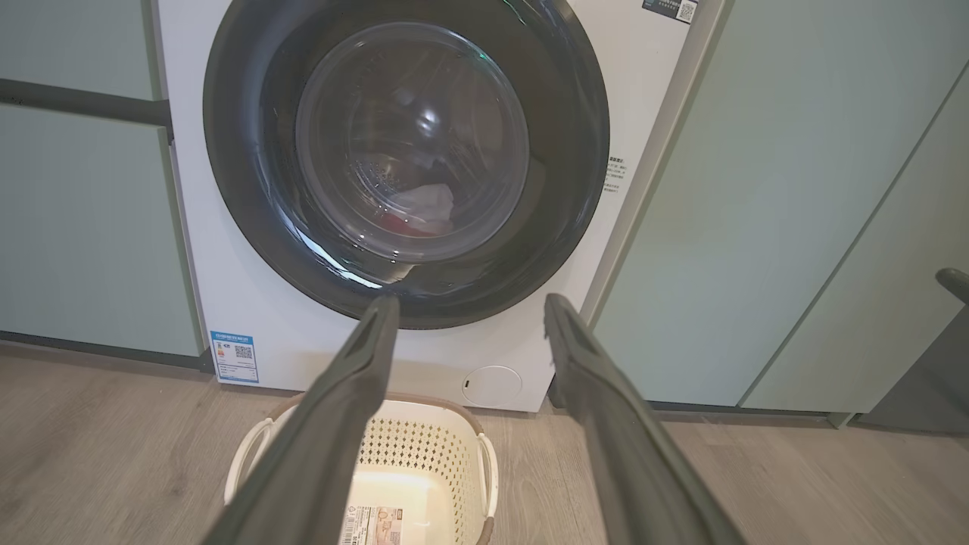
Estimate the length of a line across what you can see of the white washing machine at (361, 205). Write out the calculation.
True size ~ 60.7 cm
Endpoints: (182, 205), (620, 205)
Apparent size = 620 - 182 = 438 px
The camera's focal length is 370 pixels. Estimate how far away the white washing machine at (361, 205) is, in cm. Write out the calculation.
Depth = focal length * true size / apparent size = 370 * 60.7 / 438 = 51.3 cm
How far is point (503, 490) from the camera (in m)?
0.616
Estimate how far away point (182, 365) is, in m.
0.660
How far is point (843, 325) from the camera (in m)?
0.713
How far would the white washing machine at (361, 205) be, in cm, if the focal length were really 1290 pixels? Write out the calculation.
Depth = focal length * true size / apparent size = 1290 * 60.7 / 438 = 178.8 cm
